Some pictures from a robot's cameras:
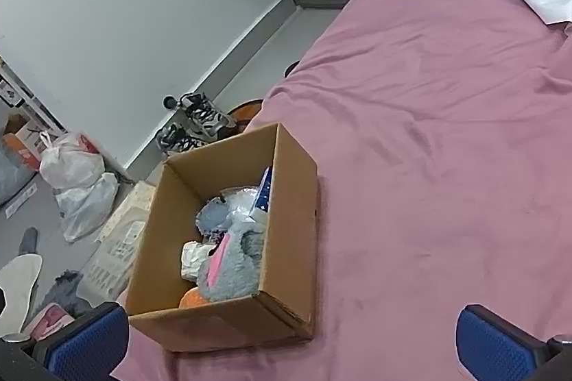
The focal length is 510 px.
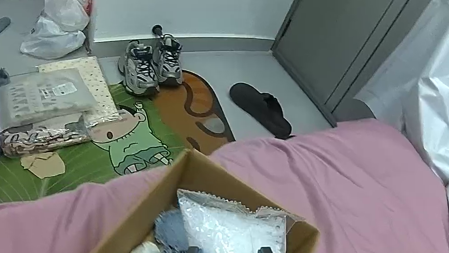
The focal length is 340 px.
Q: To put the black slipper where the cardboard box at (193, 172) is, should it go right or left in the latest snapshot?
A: left
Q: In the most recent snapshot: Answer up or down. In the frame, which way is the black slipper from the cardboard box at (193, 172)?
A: up
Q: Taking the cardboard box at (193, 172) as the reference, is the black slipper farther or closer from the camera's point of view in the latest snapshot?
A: farther
